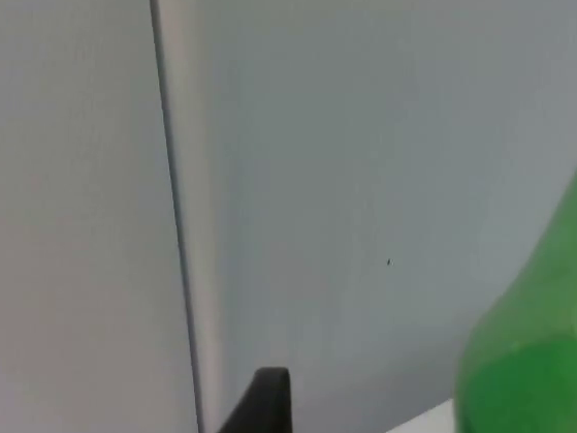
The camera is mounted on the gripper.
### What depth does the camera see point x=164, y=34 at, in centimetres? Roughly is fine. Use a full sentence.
In camera coordinates, point x=164, y=34 has a depth of 21 cm.

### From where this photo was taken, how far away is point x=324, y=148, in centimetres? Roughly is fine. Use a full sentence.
The camera sees point x=324, y=148 at a depth of 27 cm.

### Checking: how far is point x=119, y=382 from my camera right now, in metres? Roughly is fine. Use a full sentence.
In this image, the depth of point x=119, y=382 is roughly 0.25 m.

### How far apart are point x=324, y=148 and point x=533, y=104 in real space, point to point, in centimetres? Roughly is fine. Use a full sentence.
Taking depth into account, point x=324, y=148 and point x=533, y=104 are 14 cm apart.

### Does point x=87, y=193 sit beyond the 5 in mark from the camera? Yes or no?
Yes.

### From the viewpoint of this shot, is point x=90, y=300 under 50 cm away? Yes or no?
Yes.

